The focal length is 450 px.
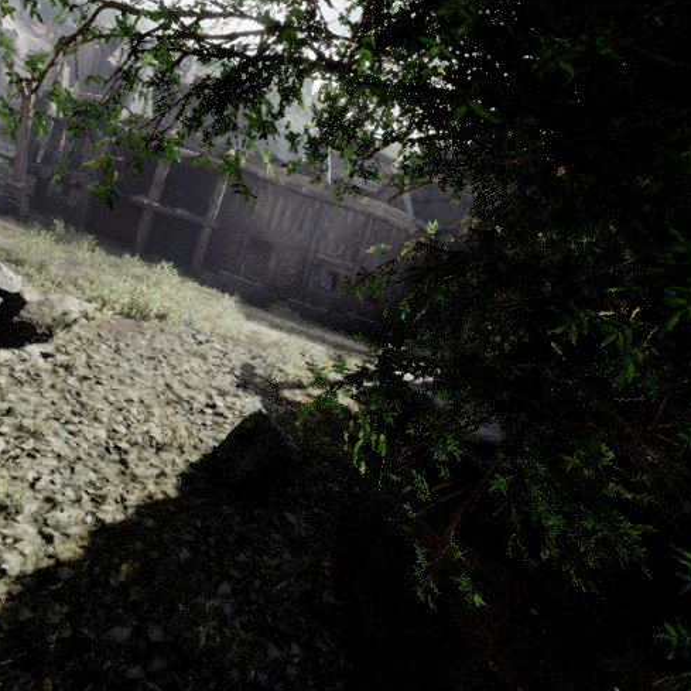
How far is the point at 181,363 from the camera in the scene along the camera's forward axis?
9.17m

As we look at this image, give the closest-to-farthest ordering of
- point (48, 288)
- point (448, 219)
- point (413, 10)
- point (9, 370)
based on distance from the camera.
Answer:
point (413, 10), point (9, 370), point (48, 288), point (448, 219)

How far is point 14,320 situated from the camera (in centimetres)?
659

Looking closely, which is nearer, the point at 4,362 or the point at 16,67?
the point at 4,362

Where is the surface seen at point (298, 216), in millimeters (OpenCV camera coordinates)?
(-2282, -6021, 21193)

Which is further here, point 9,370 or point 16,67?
point 16,67

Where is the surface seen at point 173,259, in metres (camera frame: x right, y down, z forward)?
(-7.91, -3.93, 19.97)

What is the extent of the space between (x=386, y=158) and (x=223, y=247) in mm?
11216

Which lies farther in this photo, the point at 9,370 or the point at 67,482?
the point at 9,370

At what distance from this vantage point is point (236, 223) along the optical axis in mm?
20388

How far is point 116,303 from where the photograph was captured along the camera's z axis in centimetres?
1044

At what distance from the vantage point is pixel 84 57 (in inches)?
1786

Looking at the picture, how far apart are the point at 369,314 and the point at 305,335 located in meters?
8.56

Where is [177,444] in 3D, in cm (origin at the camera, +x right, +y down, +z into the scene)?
(-244, 142, 628)

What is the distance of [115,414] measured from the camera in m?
6.45

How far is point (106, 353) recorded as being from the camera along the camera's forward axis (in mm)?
8112

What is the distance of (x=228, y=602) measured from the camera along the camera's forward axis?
4364 millimetres

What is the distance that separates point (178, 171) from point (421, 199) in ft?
49.7

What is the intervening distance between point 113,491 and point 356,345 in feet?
43.5

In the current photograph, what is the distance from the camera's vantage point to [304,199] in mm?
21079

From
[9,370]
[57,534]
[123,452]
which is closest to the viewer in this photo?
[57,534]

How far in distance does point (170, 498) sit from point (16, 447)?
1896mm

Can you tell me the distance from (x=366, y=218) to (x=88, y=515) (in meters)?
19.6
